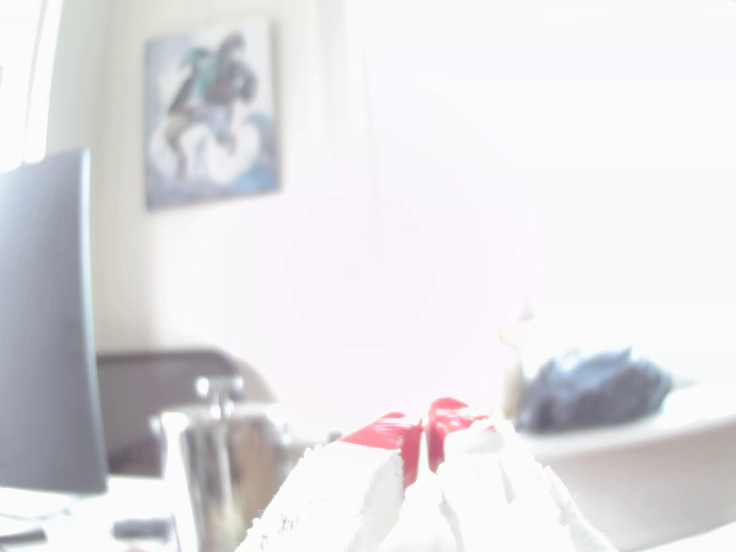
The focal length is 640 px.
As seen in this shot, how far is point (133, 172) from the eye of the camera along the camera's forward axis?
3.948 feet

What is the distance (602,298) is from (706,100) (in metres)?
0.487

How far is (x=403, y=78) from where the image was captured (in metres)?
1.149

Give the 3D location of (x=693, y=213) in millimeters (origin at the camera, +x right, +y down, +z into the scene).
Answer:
(638, -127, 1085)

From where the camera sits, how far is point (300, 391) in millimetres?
1156

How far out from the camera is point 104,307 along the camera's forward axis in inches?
47.45

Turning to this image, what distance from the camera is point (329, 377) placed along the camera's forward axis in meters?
1.151

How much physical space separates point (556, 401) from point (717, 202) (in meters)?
0.560

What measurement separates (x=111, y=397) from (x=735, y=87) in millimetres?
1363

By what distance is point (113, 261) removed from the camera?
1.205m

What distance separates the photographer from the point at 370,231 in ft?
3.780

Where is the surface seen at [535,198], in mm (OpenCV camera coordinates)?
(307, -143, 1121)

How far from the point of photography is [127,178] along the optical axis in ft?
3.953

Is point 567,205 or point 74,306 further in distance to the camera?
point 567,205

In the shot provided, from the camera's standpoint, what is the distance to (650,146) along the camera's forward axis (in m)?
1.096

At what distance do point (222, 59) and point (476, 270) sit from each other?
0.658m

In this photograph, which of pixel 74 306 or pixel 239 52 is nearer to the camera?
pixel 74 306

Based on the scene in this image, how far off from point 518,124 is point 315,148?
0.384 metres

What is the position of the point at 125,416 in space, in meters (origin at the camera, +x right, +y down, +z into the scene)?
(-0.400, 0.230, 0.953)

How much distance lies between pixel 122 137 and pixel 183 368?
535 millimetres
